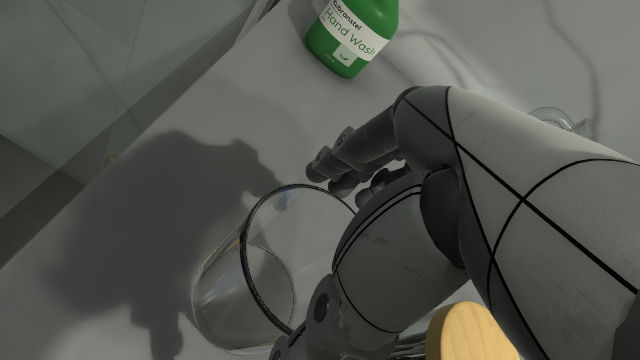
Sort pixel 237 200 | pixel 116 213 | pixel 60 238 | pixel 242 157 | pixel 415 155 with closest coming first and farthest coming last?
1. pixel 415 155
2. pixel 60 238
3. pixel 116 213
4. pixel 237 200
5. pixel 242 157

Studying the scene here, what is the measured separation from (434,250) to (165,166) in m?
0.221

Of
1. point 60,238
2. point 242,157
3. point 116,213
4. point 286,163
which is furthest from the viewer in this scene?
point 286,163

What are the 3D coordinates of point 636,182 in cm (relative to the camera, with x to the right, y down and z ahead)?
(5.1, 0.0, 5.9)

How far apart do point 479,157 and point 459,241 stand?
0.061ft

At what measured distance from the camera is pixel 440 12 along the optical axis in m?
0.460

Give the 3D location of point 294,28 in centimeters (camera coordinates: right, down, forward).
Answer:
(-3.0, -17.7, 42.5)

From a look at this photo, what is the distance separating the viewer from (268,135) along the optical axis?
1.064ft

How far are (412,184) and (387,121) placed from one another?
62 millimetres

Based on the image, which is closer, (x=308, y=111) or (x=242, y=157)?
(x=242, y=157)

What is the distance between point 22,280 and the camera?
184 millimetres

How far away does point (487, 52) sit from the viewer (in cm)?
47.7

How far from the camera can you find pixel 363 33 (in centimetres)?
38.1

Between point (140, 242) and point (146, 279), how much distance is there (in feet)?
0.076

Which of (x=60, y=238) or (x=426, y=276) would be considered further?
(x=60, y=238)

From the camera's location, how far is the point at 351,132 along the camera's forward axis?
0.177 metres

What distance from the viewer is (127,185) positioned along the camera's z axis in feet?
0.772

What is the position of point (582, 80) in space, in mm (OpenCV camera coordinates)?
(335, -127, 465)

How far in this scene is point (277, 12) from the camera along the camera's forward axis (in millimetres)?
420

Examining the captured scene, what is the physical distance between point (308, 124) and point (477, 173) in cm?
29.3

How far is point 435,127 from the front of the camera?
100 mm

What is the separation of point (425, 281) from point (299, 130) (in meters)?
0.277

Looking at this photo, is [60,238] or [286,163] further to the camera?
[286,163]
